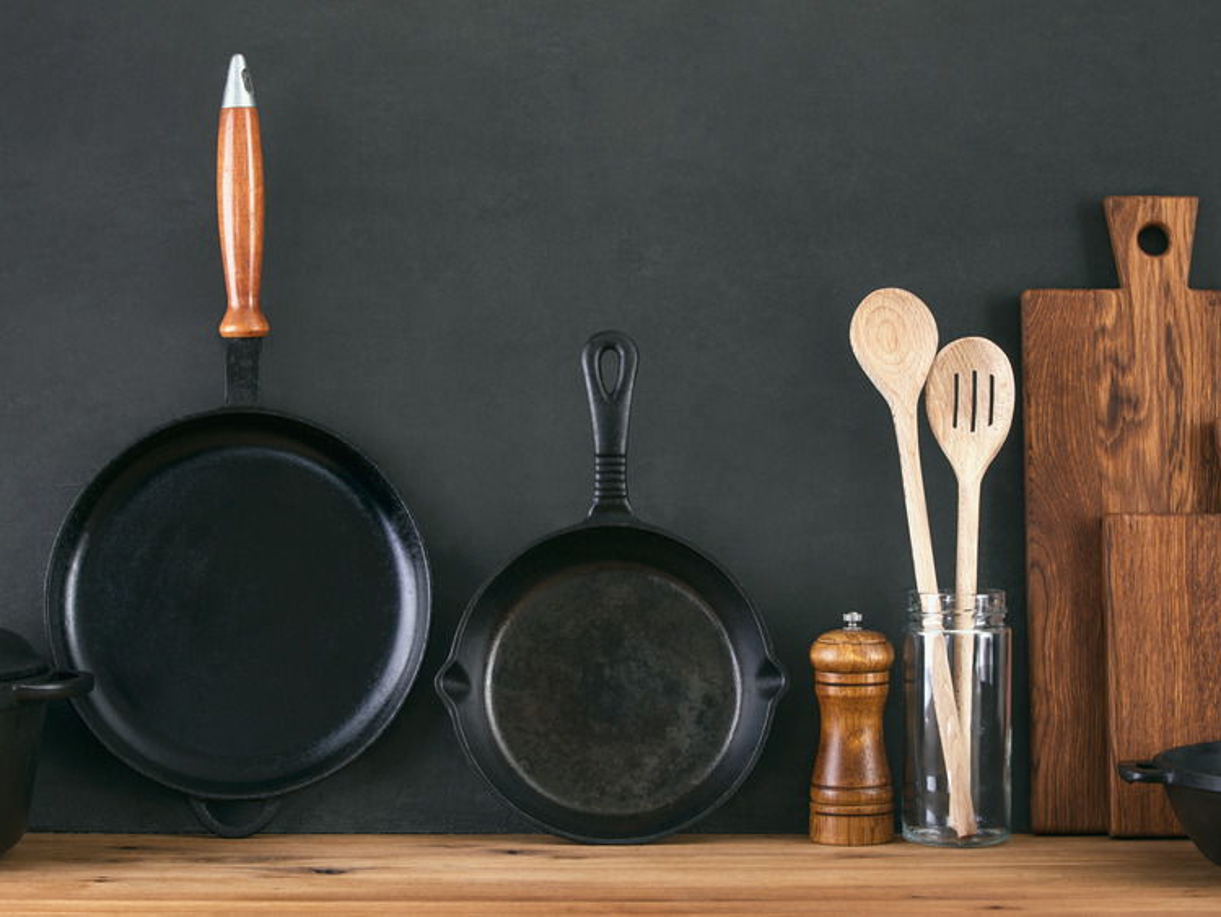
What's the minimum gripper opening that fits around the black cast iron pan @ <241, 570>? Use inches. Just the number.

9.4

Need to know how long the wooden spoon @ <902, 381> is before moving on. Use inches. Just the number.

13.5

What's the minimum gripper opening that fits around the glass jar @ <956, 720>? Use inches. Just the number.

2.4

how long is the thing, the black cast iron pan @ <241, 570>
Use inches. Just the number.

19.5

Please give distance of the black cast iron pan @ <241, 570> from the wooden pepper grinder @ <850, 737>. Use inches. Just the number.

15.9

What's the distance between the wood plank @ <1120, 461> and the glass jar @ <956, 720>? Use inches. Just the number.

8.0

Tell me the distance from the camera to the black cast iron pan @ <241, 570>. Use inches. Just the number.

48.4

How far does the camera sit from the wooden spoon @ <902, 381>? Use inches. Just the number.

46.8

